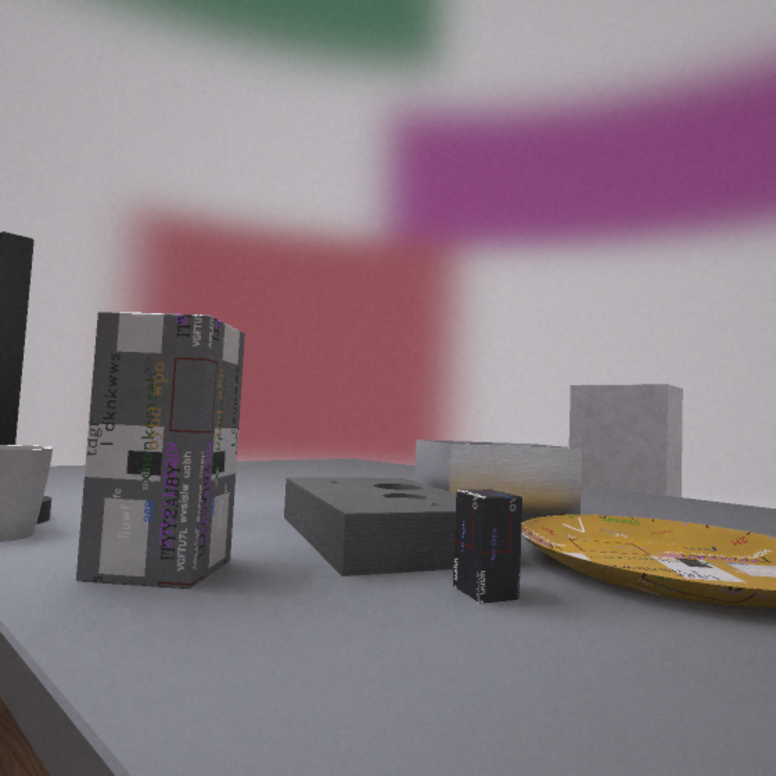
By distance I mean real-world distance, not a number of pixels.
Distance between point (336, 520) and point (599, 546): 25.2 centimetres
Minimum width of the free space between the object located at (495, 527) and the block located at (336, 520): 3.8 centimetres
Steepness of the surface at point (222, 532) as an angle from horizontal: 90°
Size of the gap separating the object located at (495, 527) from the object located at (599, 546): 5.3 centimetres
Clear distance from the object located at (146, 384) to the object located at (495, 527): 15.9 centimetres
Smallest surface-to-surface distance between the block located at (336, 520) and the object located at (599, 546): 1.5 centimetres
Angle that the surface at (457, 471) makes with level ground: 90°
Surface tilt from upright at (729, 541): 59°
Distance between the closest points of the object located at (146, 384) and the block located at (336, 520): 6.8 centimetres
